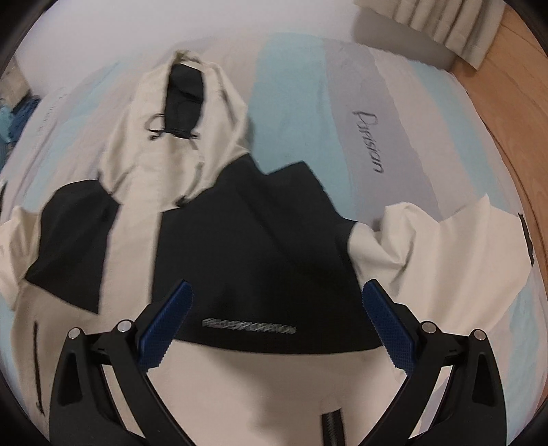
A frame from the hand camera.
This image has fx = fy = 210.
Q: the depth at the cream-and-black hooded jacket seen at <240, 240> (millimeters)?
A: 184 millimeters
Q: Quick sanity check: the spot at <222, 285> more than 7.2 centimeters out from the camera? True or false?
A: True
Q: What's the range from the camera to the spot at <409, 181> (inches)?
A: 10.9 inches
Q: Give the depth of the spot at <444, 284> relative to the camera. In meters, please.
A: 0.169 meters
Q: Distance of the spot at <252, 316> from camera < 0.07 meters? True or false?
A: False
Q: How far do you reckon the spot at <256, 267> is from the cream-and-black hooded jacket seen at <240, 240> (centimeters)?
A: 2.7 centimeters
